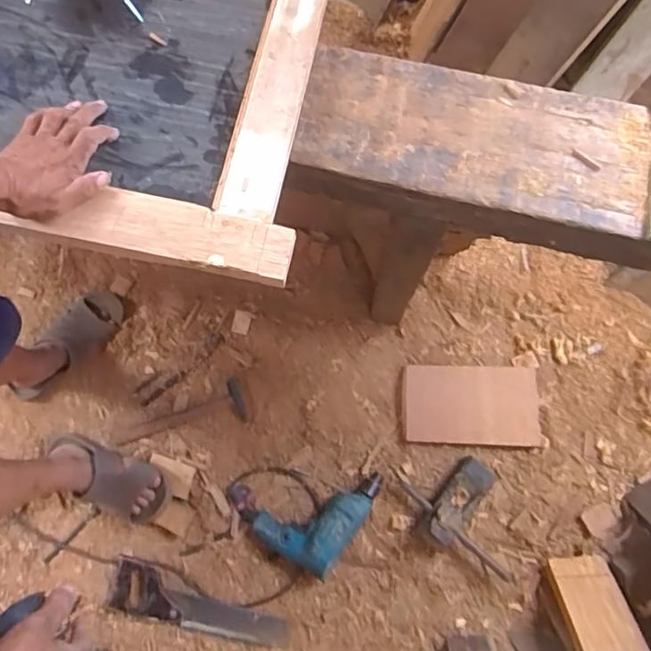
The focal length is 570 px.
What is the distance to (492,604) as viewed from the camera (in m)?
1.14

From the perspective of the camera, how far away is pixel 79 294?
1.23 metres

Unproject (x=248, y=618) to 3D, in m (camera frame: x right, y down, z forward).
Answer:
(-0.148, 0.529, 1.136)

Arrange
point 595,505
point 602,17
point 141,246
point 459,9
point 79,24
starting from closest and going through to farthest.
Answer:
point 141,246 → point 79,24 → point 602,17 → point 459,9 → point 595,505

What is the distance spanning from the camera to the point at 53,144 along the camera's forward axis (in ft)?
1.95

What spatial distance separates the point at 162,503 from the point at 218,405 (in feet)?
0.70

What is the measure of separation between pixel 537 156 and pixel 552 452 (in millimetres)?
676

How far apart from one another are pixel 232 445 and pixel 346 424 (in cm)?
23.8

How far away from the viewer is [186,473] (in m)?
1.17

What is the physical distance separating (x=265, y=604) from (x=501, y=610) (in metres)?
0.43

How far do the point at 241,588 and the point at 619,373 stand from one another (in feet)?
2.75

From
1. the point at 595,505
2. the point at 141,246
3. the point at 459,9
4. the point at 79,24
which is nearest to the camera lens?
the point at 141,246

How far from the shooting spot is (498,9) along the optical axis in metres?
0.97

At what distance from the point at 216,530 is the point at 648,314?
950 mm

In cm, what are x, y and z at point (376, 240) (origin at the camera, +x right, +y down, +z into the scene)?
(8.4, -15.0, 96.7)

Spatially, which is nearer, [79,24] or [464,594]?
[79,24]

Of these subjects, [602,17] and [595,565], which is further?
[595,565]

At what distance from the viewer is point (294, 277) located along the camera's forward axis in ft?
4.06

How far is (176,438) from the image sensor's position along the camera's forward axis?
120.2 cm

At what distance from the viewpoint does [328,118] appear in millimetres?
686

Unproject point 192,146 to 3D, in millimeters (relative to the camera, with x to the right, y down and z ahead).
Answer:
(-158, -214, 643)

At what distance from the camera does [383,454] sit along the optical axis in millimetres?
1190
